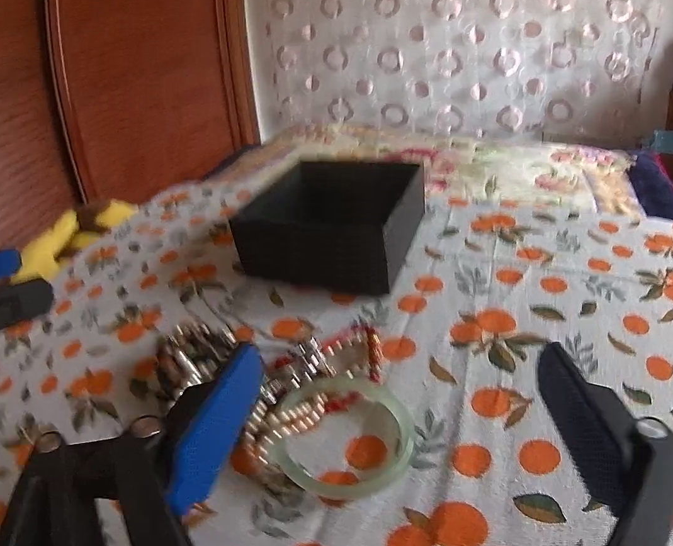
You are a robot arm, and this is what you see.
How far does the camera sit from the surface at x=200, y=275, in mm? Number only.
333
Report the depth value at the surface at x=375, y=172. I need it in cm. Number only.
34.8
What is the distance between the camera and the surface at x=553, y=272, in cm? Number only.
26.6
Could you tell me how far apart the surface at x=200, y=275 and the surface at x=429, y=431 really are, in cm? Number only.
23.7
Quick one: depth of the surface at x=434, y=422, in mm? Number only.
188
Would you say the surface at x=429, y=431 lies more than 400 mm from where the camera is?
no
